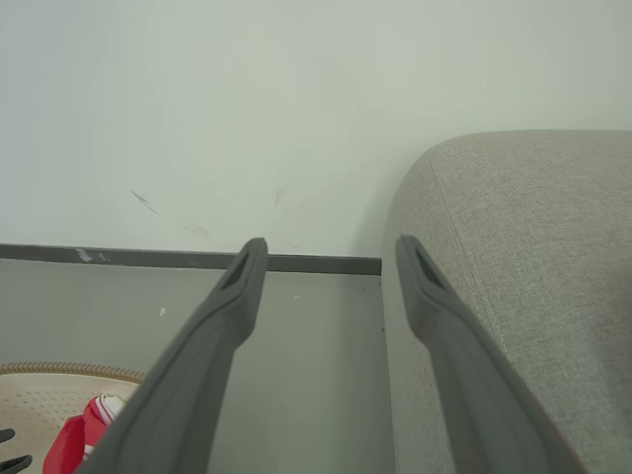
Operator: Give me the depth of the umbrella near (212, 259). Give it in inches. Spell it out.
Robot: can't see any umbrella
Operator: Need depth of the seat near (551, 230) from the camera. Give it in inches. Spell it out.
Robot: nine inches
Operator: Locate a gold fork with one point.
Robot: not found
Operator: Find the dark baseboard and give the pixel.
Robot: (89, 256)
